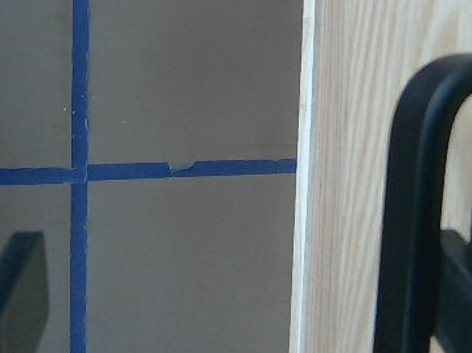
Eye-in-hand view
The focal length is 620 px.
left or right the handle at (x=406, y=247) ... Right.
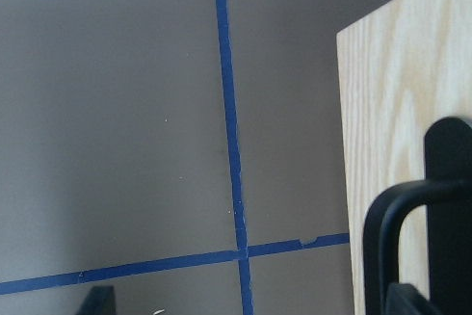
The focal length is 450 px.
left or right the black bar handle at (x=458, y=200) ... Right.
